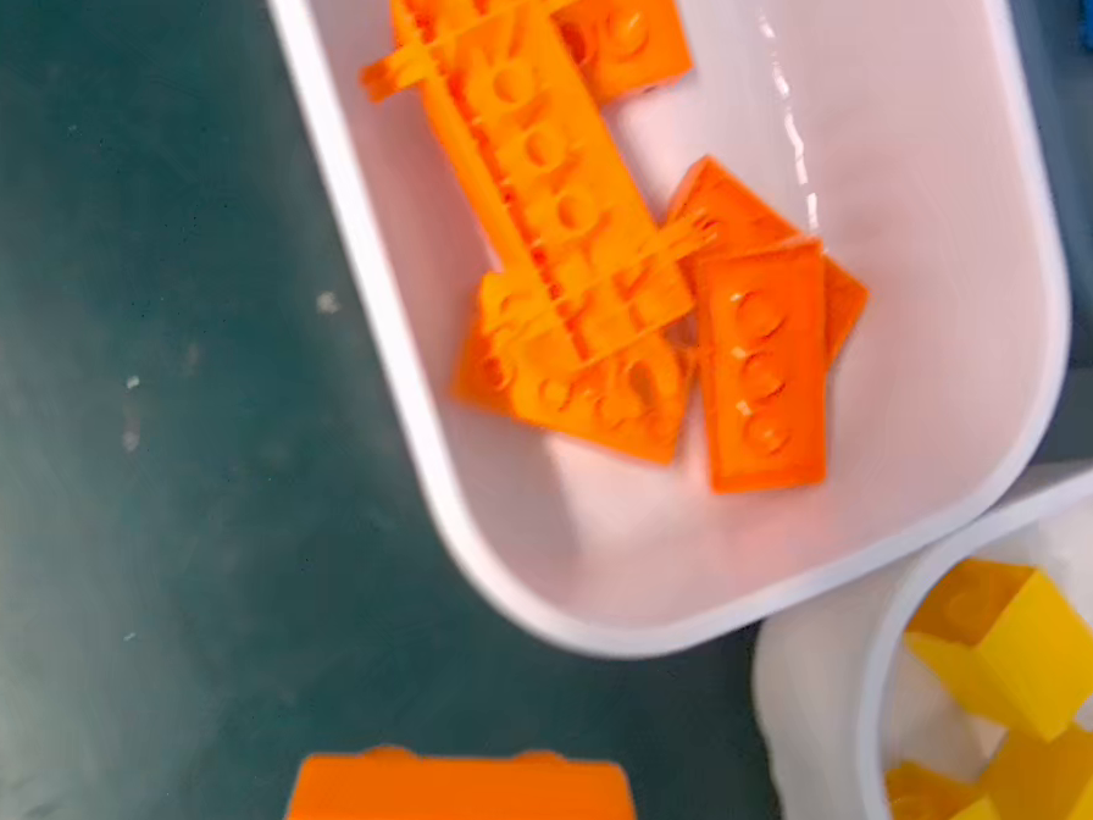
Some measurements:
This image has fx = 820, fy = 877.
To fit around the orange plate seen at (763,292), the fingers should spread 36 millimeters.
